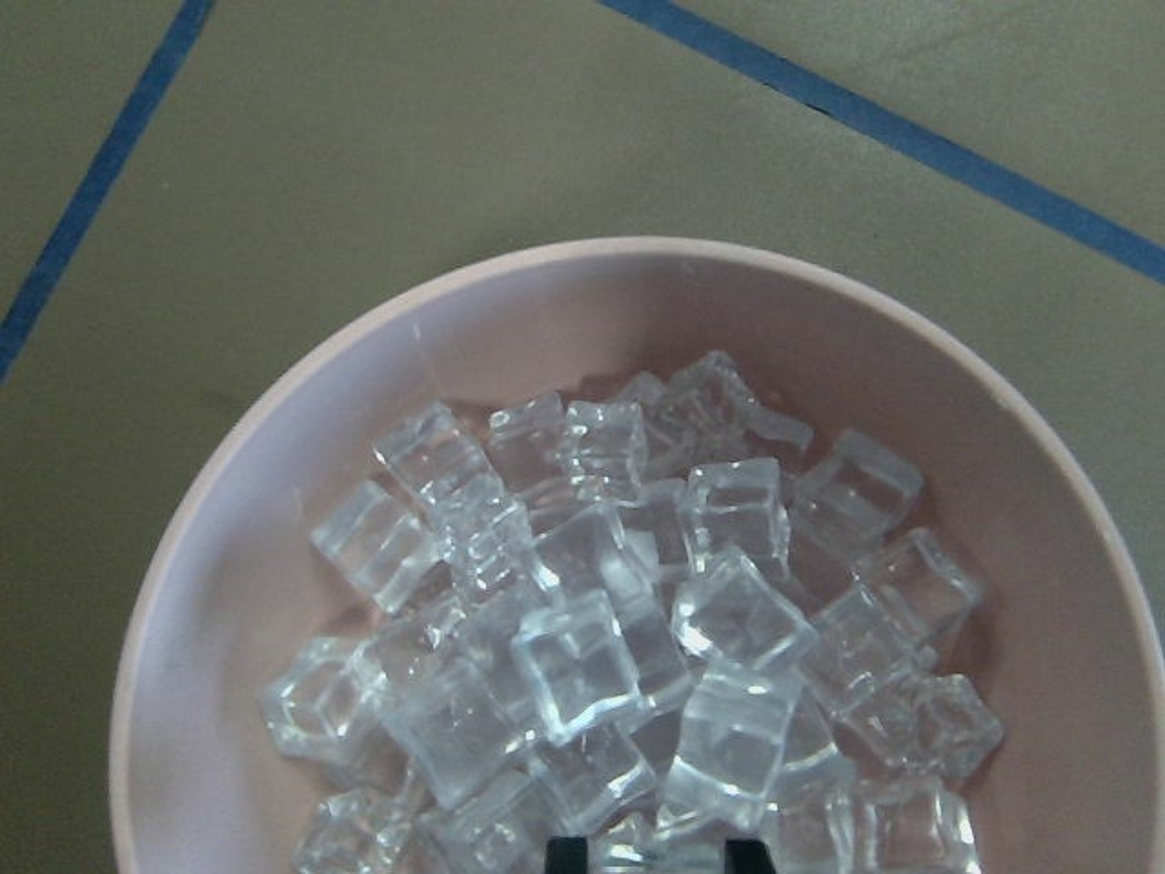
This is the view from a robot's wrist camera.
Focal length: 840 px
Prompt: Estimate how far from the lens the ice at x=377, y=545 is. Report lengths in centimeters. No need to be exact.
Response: roughly 21 cm

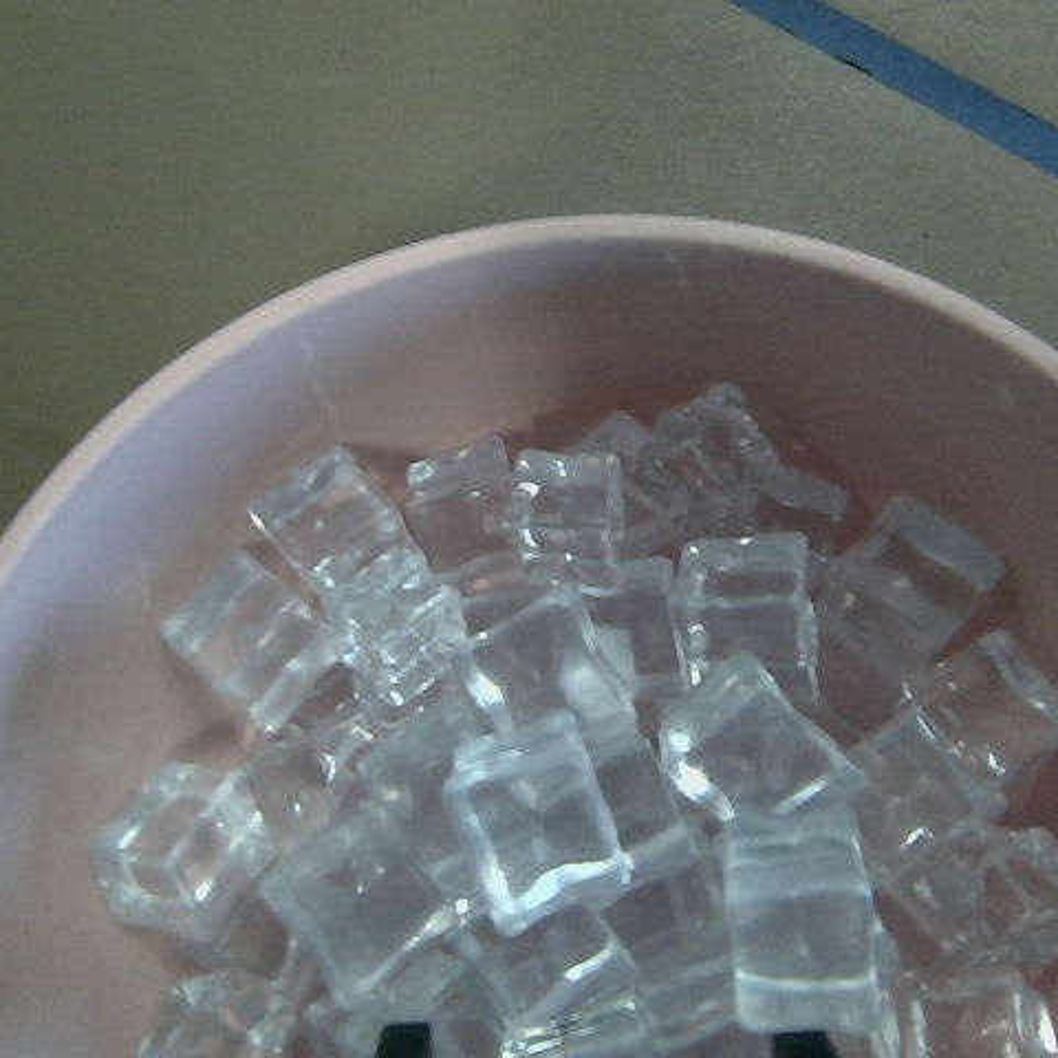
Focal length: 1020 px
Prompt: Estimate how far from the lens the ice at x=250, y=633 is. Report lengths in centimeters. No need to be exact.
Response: roughly 19 cm

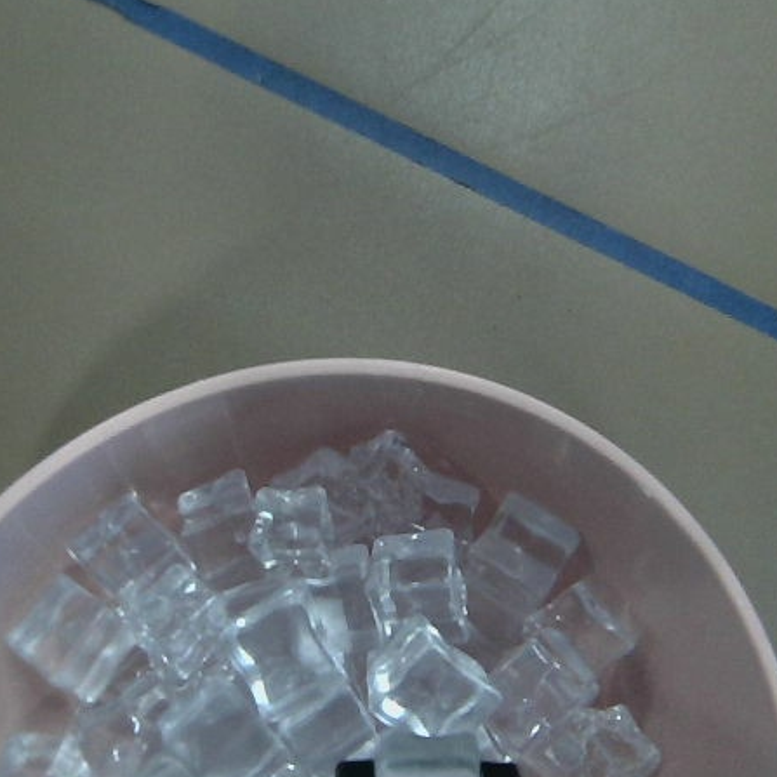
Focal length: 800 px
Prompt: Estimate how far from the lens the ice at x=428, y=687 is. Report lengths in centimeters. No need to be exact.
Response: roughly 20 cm

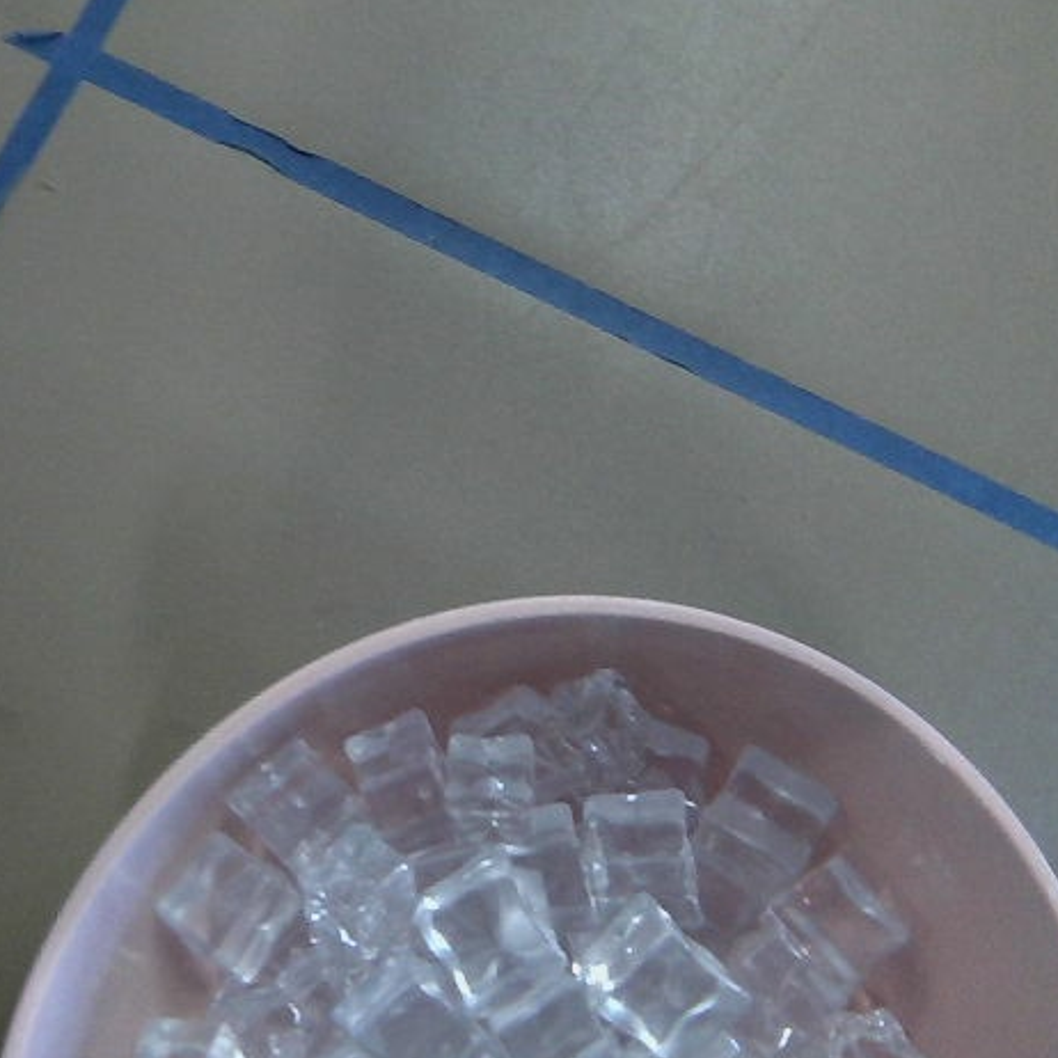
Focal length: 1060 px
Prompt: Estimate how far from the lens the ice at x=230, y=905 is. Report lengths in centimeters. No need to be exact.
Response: roughly 23 cm

